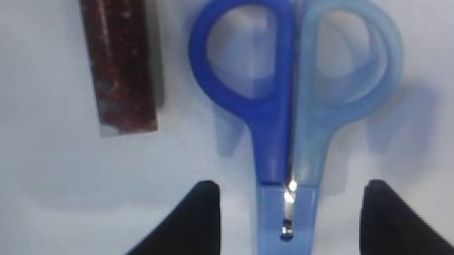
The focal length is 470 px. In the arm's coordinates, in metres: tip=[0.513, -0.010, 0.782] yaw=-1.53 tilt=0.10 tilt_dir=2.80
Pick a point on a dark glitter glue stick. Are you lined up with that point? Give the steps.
Dark glitter glue stick: pixel (111, 1)
Going straight down, the gripper lands at: (292, 186)
Gap right in the picture ≈ -0.041 m
Gap up in the picture ≈ 0.053 m
Picture right, in the arm's axes = (cos(yaw), sin(yaw)) = (cos(-1.53), sin(-1.53)) = (0.041, -0.999)
Picture up, in the arm's axes = (-sin(yaw), cos(yaw)) = (0.999, 0.041)
Move = gap right * picture right + gap up * picture up = -0.041 * (0.041, -0.999) + 0.053 * (0.999, 0.041) = (0.051, 0.043) m
Target = tip + move = (0.513, -0.010) + (0.051, 0.043) = (0.564, 0.033) m
Length of the move = sqrt(0.051^2 + 0.043^2) = 0.067 m
Lined up (within 0.02 m)? 0.067 >= 0.02, so no
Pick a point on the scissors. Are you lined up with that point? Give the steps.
Scissors: pixel (291, 153)
Going straight down, the gripper lands at: (292, 186)
Gap right in the picture ≈ -0.001 m
Gap up in the picture ≈ 0.011 m
Picture right, in the arm's axes = (cos(yaw), sin(yaw)) = (cos(-1.53), sin(-1.53)) = (0.041, -0.999)
Picture up, in the arm's axes = (-sin(yaw), cos(yaw)) = (0.999, 0.041)
Move = gap right * picture right + gap up * picture up = -0.001 * (0.041, -0.999) + 0.011 * (0.999, 0.041) = (0.011, 0.001) m
Target = tip + move = (0.513, -0.010) + (0.011, 0.001) = (0.524, -0.009) m
Length of the move = sqrt(0.011^2 + 0.001^2) = 0.011 m
Lined up (within 0.02 m)? 0.011 < 0.02, so yes
